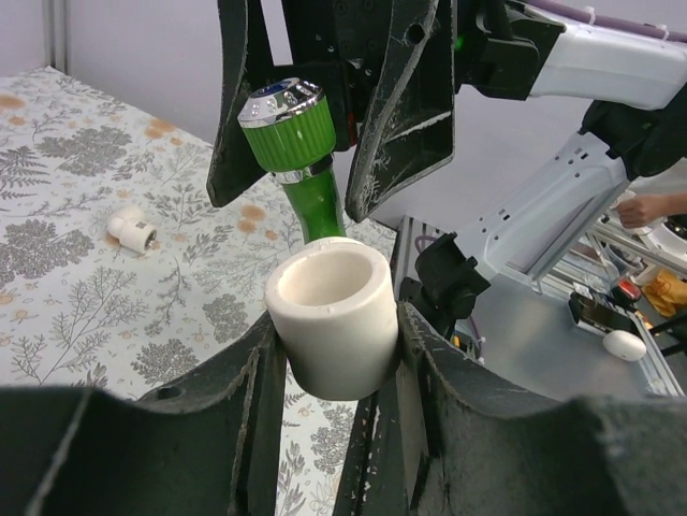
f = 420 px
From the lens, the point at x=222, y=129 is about 8.1 in away.
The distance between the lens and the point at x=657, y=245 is 48.3 in.
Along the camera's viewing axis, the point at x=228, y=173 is 8.2 in out.
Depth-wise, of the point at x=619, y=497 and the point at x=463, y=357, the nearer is the point at x=619, y=497.
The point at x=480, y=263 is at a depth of 19.6 in.
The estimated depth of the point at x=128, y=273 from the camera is 19.4 in.
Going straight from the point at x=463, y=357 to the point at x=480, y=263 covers 16.5 in.
